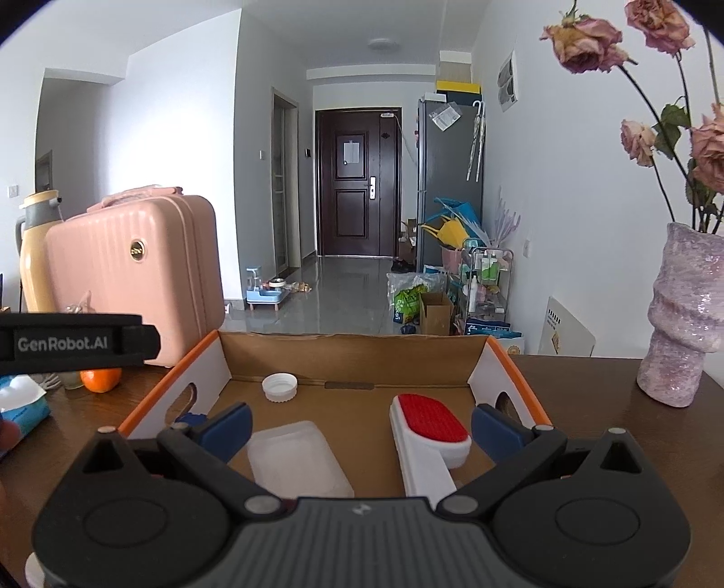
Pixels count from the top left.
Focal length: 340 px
Input: What's the z-distance of pixel (174, 92) from the camera? (in metres) No need to be exact.
Output: Roughly 2.0 m from the viewpoint.
Input: Guess how far pixel (295, 155) is from the lens. (in metres) No need to be exact.
Output: About 3.5 m.
Input: Is pixel (518, 187) located more distant from the camera compared to pixel (415, 39)? Return a boolean.
Output: False
Input: Is pixel (100, 414) more than 0.2 m from where the picture was taken? Return a boolean.
Output: True
Input: Estimate depth: pixel (224, 143). (in metres) No need to be exact.
Output: Around 2.2 m.
Input: Estimate how far from the lens pixel (245, 115) is. (in metres) No need to be exact.
Output: Roughly 2.3 m.
